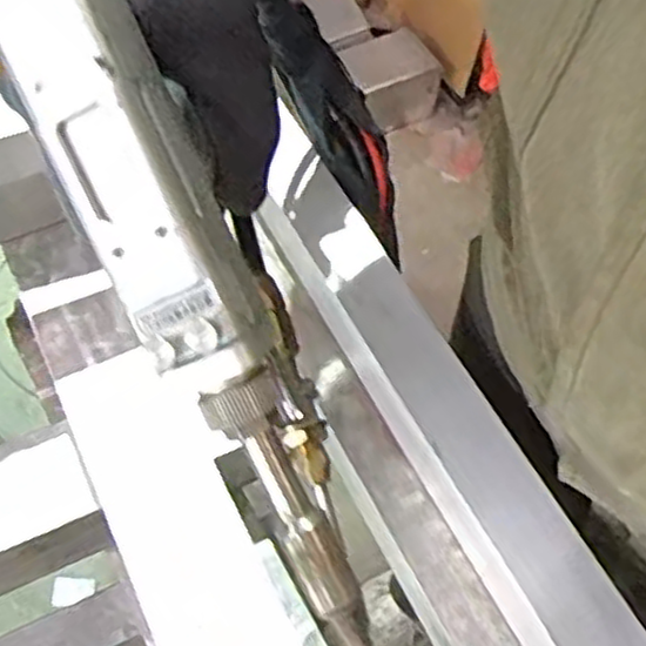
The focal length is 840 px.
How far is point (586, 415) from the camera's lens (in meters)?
0.279

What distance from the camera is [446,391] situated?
589mm

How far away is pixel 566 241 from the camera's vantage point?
259 millimetres

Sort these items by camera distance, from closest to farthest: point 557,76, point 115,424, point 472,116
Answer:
point 557,76, point 115,424, point 472,116

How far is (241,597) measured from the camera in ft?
2.602

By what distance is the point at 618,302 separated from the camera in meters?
0.240

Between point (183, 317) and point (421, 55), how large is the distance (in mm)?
1620

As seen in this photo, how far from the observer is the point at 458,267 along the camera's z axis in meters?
1.580

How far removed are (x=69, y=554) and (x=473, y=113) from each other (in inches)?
51.04

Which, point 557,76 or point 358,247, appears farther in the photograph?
point 358,247

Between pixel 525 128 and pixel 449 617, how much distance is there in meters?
0.361

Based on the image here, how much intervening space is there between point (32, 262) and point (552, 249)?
2.177ft

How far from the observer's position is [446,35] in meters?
1.749

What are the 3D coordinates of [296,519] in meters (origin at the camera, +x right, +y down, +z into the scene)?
(-0.009, 0.064, 0.272)

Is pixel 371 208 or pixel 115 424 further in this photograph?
pixel 115 424

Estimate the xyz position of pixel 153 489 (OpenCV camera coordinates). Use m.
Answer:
(-0.157, 0.154, 0.767)

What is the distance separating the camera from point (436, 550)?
0.538m

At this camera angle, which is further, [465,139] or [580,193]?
[465,139]

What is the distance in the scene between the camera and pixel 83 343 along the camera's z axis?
773mm

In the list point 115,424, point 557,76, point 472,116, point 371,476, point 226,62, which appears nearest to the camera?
point 557,76

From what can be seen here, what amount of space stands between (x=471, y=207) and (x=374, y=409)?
116.0 cm

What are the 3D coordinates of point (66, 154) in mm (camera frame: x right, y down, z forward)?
(-75, -49, 242)

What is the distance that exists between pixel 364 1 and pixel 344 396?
1536 mm
